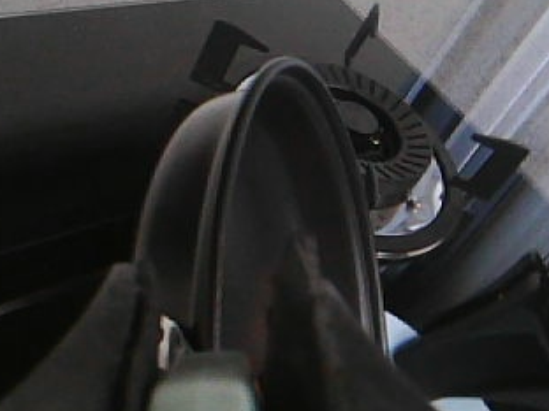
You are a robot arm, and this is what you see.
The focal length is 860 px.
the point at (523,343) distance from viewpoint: 14.0 in
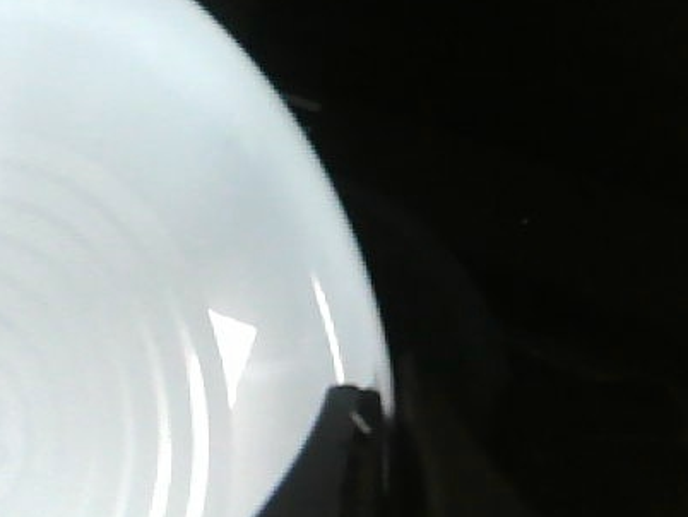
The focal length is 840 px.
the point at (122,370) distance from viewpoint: 5.3 in
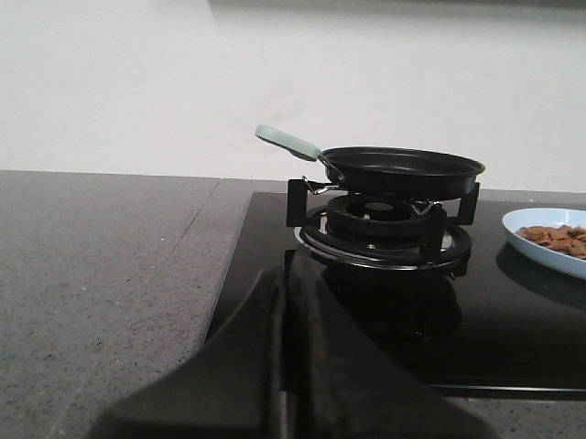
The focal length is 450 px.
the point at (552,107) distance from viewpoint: 28.5 in
